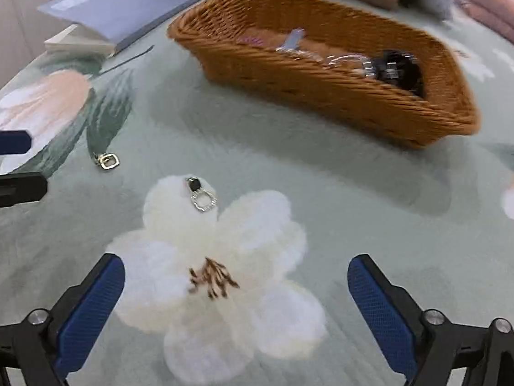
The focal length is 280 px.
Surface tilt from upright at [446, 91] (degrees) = 21 degrees
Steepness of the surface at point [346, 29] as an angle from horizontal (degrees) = 70 degrees
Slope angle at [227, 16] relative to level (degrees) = 69 degrees
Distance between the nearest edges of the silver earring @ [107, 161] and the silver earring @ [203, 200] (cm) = 6.2 centimeters
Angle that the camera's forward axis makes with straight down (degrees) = 34 degrees
